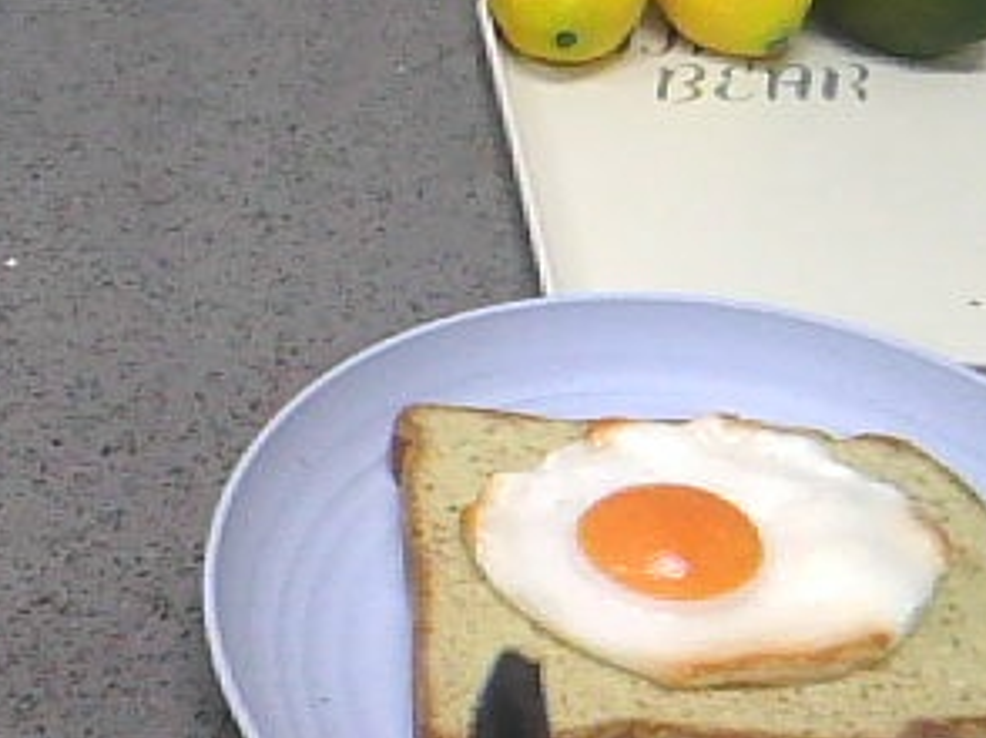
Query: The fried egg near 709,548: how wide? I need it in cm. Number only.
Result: 10.5
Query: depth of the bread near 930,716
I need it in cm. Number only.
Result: 34.3
